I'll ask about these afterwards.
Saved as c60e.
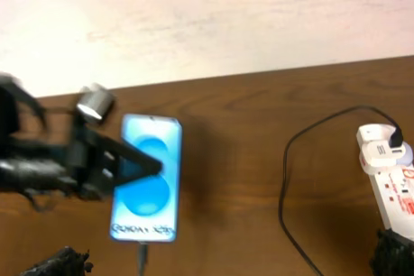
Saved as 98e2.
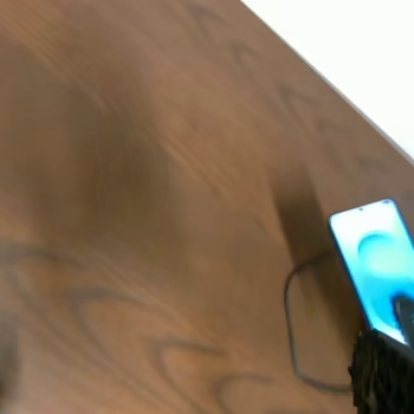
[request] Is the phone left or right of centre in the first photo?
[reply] Left.
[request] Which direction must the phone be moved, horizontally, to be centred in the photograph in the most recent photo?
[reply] Left.
